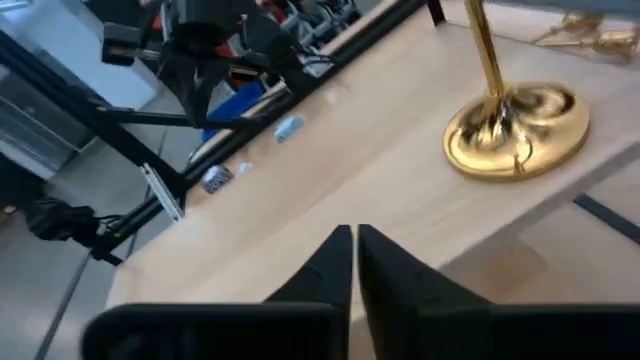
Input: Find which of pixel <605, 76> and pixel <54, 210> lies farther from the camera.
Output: pixel <54, 210>
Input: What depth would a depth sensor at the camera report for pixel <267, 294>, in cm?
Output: approximately 21.4 centimetres
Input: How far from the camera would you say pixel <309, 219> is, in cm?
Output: approximately 23.8 centimetres
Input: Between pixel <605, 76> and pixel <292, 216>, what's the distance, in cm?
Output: approximately 20.4 centimetres
